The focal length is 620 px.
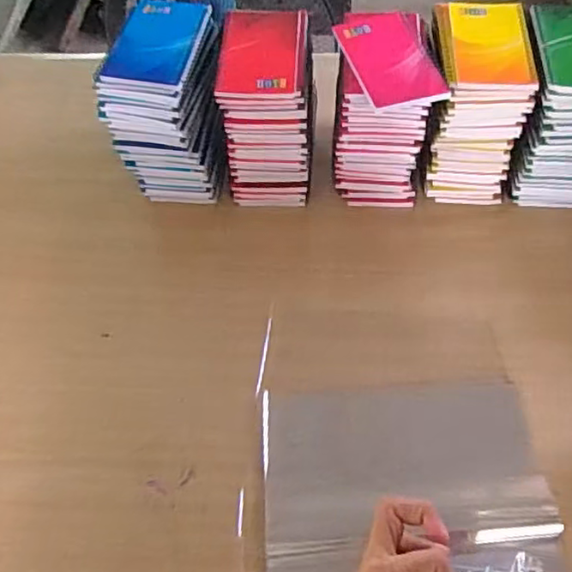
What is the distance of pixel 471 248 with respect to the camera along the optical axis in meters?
0.743

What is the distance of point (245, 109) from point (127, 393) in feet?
1.055

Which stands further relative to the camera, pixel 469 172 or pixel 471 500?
pixel 469 172

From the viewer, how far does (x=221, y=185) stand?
0.785 metres

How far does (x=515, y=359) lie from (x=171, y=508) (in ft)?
1.208

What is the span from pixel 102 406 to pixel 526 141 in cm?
53.6

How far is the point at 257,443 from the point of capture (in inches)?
24.28

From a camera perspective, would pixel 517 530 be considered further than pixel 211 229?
No

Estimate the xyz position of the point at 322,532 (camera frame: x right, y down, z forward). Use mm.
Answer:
(35, 228, 598)

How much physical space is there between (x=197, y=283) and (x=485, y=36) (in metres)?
0.420

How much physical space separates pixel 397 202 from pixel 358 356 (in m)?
0.210

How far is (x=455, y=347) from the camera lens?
668 mm

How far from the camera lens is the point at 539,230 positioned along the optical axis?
0.742m

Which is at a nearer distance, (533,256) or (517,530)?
(517,530)

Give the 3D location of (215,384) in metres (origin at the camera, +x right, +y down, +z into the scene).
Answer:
(-0.071, 0.100, 0.659)

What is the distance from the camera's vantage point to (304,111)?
2.135 feet

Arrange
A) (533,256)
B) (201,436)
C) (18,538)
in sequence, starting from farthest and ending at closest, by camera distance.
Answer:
1. (533,256)
2. (201,436)
3. (18,538)

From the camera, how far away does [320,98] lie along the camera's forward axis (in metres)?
0.766

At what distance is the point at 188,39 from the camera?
0.660 metres

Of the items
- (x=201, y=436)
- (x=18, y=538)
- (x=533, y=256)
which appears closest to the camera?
(x=18, y=538)

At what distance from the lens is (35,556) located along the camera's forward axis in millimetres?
561

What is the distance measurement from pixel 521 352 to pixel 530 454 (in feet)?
0.350

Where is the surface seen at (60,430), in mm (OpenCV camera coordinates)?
(-224, 143, 650)
